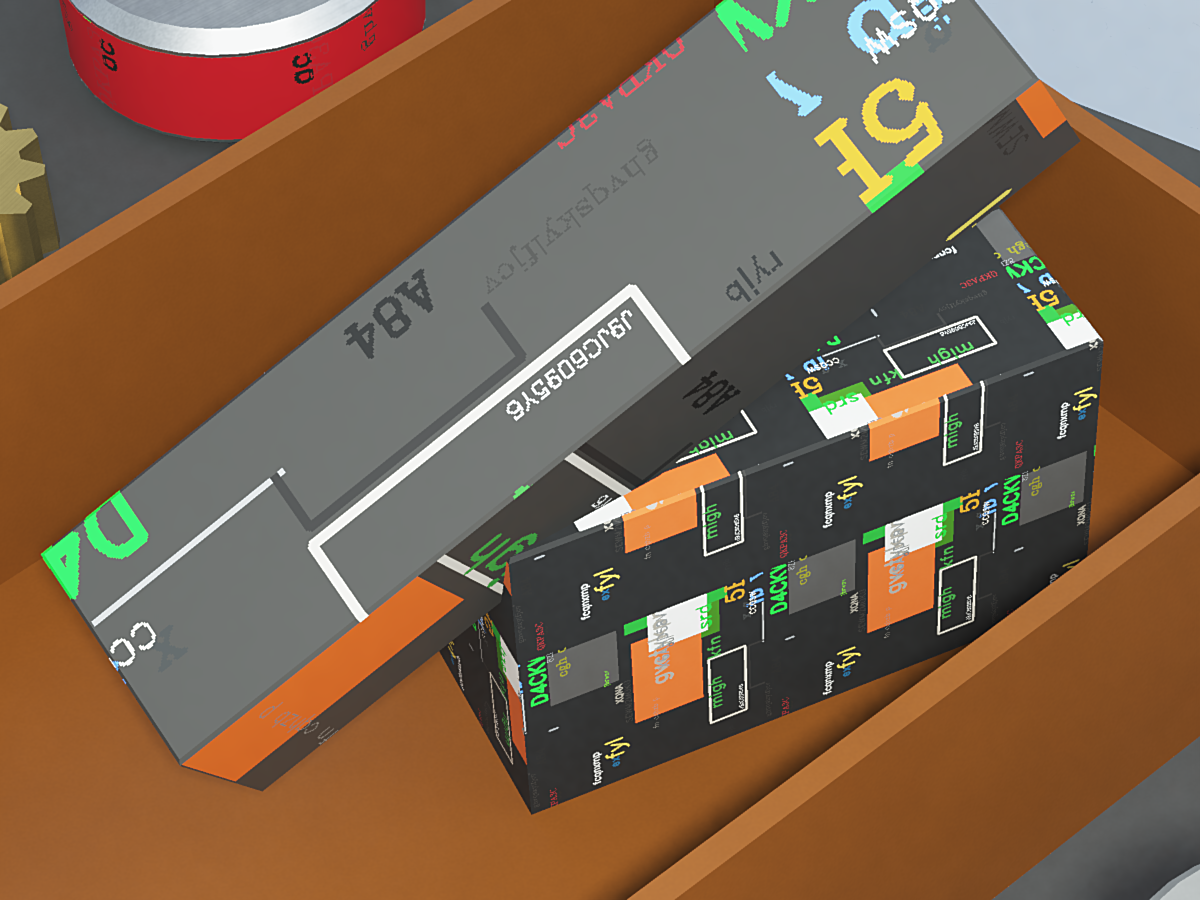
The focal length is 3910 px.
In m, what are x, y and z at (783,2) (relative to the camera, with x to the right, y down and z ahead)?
(0.032, -0.079, 0.689)

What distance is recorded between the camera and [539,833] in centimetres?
76.2

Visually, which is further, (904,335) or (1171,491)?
(1171,491)

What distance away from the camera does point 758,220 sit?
26.85 inches

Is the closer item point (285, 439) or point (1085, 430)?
point (285, 439)

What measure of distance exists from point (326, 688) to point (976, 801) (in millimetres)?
122

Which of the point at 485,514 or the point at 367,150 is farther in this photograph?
the point at 367,150

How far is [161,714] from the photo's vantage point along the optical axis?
2.287 feet

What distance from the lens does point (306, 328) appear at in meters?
0.83

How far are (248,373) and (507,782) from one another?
0.376 feet

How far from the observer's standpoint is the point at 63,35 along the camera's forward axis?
36.61 inches

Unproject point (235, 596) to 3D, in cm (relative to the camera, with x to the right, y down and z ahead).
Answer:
(-6.5, 2.6, 69.7)

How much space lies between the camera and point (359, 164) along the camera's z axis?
0.81 metres

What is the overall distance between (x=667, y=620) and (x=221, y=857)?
0.10 metres

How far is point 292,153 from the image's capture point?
2.616ft

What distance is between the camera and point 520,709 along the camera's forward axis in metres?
0.74

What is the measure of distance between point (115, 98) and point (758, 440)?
0.24 metres

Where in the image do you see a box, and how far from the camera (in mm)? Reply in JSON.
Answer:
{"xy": [546, 360], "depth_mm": 689}
